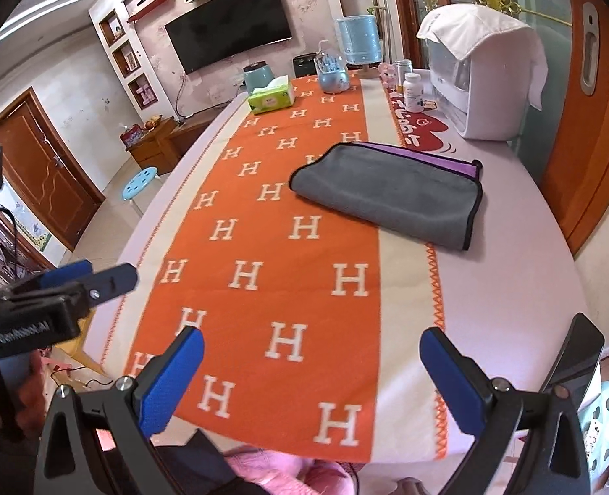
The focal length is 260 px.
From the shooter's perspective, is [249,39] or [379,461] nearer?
[379,461]

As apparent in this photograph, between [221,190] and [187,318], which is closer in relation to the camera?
[187,318]

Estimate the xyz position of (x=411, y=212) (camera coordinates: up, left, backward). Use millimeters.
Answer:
(49, -149, -334)

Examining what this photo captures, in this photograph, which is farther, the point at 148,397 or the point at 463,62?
the point at 463,62

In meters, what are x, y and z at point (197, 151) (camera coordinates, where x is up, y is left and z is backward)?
(0.292, 0.325, -0.690)

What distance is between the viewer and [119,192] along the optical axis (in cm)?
260.2

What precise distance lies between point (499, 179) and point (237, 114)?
2.685 feet

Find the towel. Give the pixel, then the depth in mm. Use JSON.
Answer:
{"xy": [388, 196], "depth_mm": 369}

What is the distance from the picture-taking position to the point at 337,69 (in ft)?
2.181

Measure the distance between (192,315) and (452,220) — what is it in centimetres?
38.7

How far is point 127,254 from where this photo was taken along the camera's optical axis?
478 mm

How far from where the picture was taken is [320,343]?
0.275 meters

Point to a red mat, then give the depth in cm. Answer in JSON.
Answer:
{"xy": [420, 130], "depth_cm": 49.0}

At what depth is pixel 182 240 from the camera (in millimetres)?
450

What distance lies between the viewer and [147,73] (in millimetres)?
1832

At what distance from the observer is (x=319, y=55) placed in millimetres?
642

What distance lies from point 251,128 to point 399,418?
74.2 cm

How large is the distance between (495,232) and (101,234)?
10.171 ft

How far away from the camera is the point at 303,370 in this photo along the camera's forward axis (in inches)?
10.22
